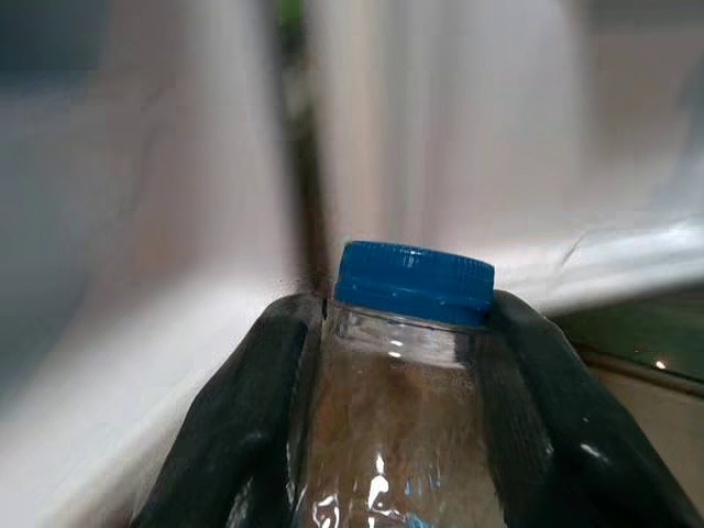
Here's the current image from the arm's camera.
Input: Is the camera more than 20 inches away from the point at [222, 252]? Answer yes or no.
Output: no
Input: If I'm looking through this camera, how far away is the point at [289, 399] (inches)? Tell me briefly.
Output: Somewhere near 2.6 inches.
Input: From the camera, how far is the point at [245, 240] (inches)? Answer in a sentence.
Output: The depth is 16.2 inches.
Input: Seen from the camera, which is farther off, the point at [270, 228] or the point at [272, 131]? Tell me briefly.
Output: Farther: the point at [270, 228]
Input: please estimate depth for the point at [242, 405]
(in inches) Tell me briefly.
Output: Roughly 2.5 inches.
